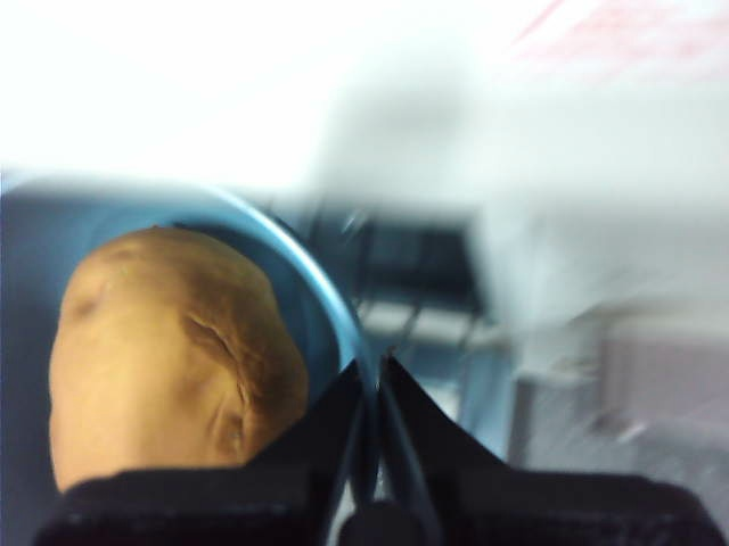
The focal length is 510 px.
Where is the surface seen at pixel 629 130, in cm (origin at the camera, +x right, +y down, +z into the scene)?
(4.1, -2.3, 8.3)

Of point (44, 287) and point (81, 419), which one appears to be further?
point (44, 287)

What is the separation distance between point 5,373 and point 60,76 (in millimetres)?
104

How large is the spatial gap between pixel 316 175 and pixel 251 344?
0.152 feet

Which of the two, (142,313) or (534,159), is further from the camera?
(142,313)

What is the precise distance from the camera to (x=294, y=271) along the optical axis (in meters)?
0.156

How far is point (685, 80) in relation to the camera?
0.238ft

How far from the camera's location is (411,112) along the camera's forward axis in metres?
0.092

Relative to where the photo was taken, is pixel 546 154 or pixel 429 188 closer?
pixel 546 154

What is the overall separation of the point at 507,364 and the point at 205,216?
0.146 meters

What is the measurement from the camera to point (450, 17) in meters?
0.072

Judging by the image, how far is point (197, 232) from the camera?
6.12 inches

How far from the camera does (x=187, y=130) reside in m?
0.119

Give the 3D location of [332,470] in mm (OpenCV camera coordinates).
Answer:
(-6, 30, 78)

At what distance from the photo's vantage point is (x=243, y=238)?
155mm

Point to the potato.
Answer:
[172, 353]

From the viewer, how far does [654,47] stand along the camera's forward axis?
6.9cm

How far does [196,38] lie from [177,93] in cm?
1.6
